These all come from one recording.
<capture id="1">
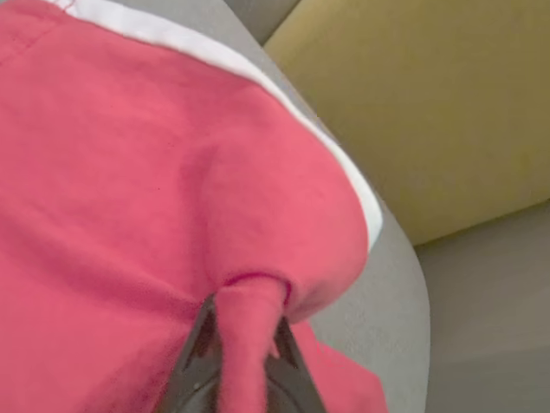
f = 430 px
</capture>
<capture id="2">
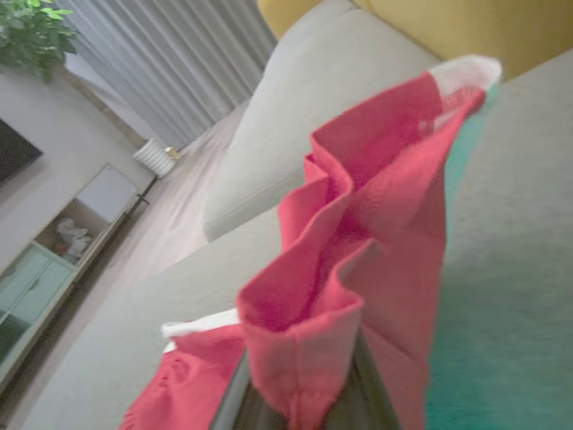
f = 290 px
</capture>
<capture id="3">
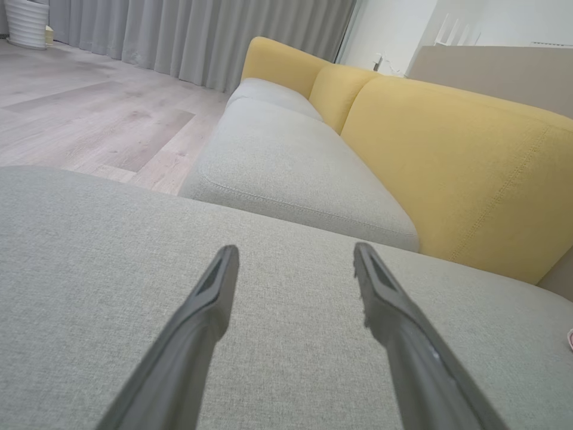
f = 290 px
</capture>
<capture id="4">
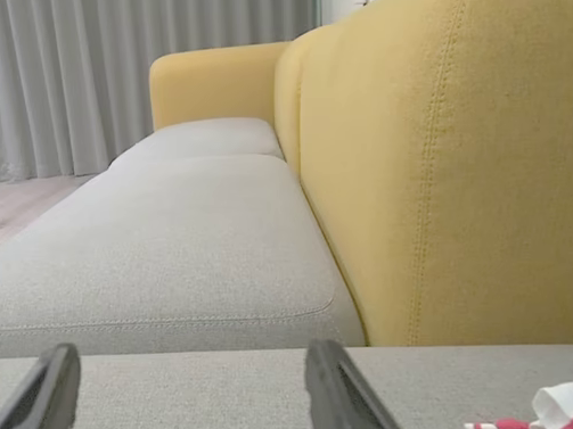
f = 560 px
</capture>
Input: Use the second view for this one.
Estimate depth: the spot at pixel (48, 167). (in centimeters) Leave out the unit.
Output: 260.5
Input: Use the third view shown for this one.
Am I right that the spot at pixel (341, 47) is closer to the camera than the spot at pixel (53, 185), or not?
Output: no
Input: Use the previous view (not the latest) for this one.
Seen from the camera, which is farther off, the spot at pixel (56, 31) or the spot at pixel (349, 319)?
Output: spot at pixel (56, 31)
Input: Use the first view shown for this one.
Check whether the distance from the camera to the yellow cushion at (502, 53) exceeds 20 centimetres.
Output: yes
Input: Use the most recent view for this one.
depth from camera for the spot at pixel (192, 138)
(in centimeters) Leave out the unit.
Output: 213.8
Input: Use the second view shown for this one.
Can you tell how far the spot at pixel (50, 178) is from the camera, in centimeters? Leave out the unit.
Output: 257.0
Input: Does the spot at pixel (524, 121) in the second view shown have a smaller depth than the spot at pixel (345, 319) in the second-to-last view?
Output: yes
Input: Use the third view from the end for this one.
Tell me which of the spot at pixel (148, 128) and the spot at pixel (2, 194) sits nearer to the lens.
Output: spot at pixel (2, 194)
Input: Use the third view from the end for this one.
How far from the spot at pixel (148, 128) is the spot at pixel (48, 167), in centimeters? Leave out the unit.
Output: 141.8
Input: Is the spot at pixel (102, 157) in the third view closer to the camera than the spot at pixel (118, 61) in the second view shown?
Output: yes
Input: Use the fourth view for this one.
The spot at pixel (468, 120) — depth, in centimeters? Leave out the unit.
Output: 52.7
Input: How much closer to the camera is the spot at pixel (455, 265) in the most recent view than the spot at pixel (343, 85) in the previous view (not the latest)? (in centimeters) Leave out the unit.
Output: 121.8
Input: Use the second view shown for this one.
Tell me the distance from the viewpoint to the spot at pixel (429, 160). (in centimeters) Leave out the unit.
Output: 9.4
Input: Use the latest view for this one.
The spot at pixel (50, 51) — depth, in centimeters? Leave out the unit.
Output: 365.4
